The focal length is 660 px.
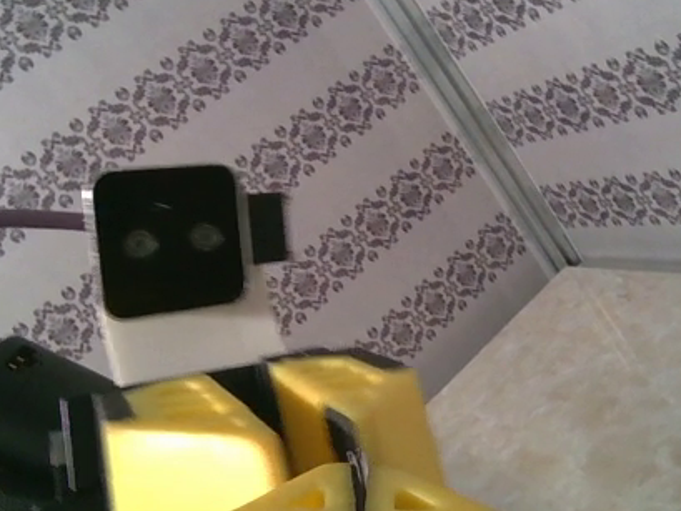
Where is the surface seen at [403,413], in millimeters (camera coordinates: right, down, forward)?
(12, 30, 124)

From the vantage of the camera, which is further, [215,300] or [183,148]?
[183,148]

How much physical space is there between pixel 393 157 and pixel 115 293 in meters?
0.679

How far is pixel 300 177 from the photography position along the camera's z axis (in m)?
0.795

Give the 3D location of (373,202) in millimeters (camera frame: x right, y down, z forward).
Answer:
(42, -67, 828)

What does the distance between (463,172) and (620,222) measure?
208mm

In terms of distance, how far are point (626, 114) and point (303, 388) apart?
0.621 metres

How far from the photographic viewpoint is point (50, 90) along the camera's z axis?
27.55 inches

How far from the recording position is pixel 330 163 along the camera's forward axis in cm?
80.7

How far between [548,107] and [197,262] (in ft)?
2.114

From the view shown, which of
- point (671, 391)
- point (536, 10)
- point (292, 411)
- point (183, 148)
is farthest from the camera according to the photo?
point (183, 148)

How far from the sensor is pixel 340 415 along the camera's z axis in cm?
11.5

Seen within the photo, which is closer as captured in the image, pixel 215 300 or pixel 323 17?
pixel 215 300

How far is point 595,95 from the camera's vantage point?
0.674m

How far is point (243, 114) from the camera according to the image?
0.769 meters

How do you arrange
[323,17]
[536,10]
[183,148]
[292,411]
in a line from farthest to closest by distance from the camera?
[323,17] > [183,148] > [536,10] > [292,411]

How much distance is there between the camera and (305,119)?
79.4cm

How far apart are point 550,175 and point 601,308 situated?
0.193 meters

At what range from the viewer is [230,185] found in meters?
0.194

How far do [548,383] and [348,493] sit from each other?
0.644 metres

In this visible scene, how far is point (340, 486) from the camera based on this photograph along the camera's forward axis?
0.273ft

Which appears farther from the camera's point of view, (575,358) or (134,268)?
(575,358)

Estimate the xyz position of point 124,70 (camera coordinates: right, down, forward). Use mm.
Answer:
(-237, -203, 723)
